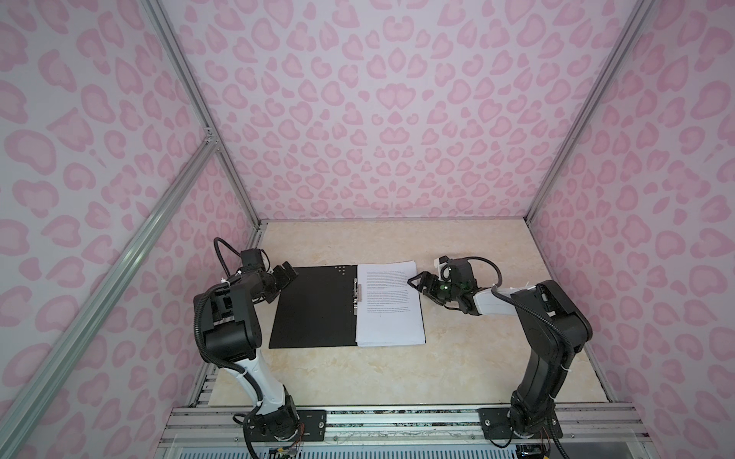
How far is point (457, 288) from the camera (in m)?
0.834
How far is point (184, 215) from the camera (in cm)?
84.8
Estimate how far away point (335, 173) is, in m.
1.097
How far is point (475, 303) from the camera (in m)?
0.732
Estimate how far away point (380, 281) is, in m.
1.028
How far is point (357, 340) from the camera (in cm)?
88.8
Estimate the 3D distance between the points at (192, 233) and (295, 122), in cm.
47.7
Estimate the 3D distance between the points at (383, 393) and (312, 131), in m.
0.852
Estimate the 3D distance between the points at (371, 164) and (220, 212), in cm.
57.2
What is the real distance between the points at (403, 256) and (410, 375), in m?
0.435
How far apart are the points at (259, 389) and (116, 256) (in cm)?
42.1
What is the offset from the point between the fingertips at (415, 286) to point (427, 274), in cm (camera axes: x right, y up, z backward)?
2.6, 4.9, 8.3
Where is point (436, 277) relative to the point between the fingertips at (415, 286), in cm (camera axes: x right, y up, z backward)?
5.3, 4.0, 8.4
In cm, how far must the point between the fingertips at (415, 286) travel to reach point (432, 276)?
11.0
